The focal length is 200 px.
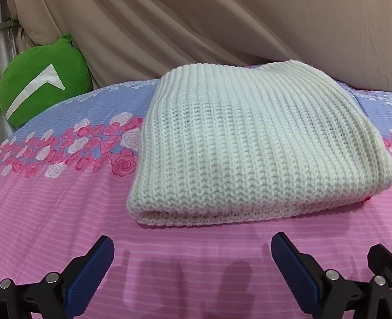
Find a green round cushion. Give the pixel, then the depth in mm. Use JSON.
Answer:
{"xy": [42, 82], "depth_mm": 432}

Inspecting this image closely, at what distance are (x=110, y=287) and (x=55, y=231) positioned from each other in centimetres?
9.0

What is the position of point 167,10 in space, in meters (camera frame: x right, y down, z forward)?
(-0.067, -0.371, 0.381)

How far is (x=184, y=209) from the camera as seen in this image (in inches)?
4.98

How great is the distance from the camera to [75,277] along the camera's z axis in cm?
6.1

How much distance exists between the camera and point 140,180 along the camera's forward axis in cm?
13.5

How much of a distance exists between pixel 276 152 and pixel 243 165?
1.03 inches

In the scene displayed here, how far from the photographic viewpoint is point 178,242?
13.6 cm

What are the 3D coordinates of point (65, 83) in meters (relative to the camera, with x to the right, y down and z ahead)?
(-0.395, -0.244, 0.476)

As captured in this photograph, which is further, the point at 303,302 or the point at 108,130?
the point at 108,130

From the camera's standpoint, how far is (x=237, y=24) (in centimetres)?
37.1

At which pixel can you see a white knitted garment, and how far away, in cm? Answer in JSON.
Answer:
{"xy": [255, 143], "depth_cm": 13.6}

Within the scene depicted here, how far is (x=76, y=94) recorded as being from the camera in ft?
1.685

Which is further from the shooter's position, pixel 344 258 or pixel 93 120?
pixel 93 120

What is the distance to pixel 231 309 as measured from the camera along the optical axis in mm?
94

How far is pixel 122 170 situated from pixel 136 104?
0.505 ft

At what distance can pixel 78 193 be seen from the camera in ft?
0.612

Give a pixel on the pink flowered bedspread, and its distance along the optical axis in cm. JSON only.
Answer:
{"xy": [33, 213], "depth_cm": 16.9}

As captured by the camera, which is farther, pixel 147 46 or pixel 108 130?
pixel 147 46

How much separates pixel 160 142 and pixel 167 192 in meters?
0.043
